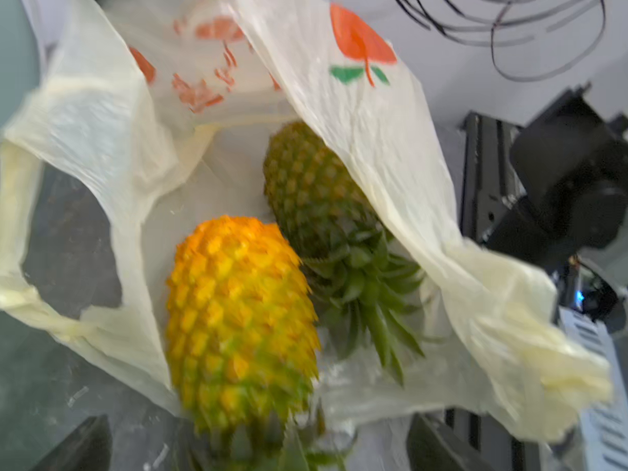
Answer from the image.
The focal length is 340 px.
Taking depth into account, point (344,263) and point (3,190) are 20.7 centimetres apart.
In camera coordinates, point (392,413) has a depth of 26.8 centimetres.
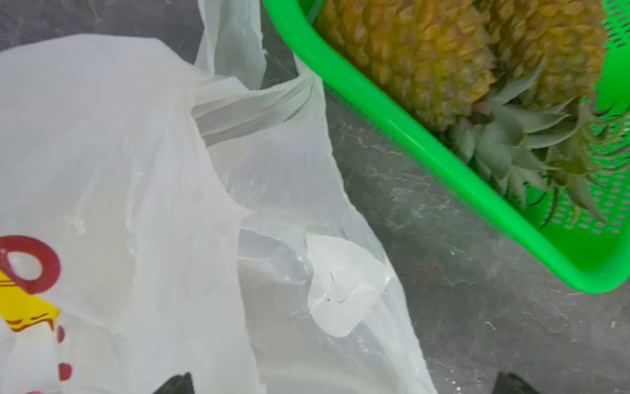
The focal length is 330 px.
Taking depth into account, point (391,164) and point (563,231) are 18.1 centimetres apart.
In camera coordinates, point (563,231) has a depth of 29.9 centimetres.
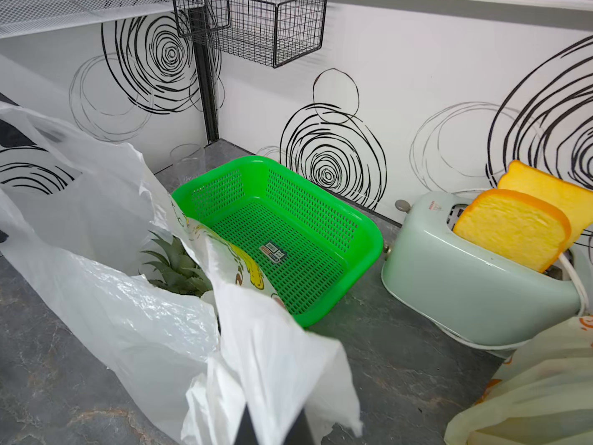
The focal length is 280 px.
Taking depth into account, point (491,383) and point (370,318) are 17.3 centimetres apart.
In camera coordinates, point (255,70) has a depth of 74.4 centimetres.
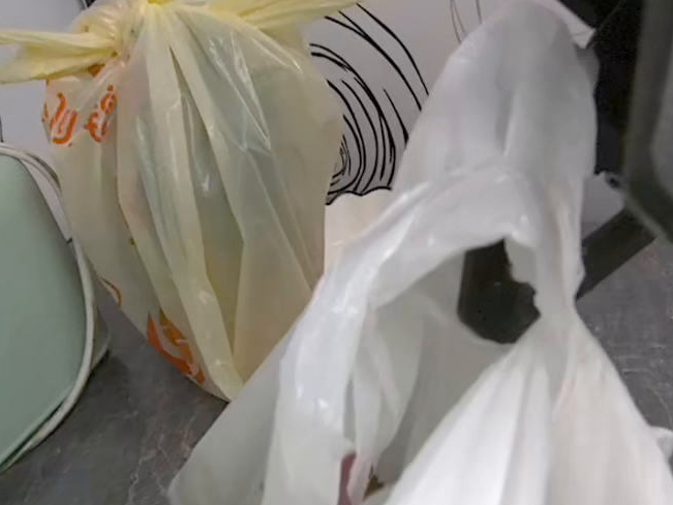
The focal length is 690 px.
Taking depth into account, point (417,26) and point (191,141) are 33.2 centimetres apart.
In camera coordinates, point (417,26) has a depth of 68.8 centimetres.
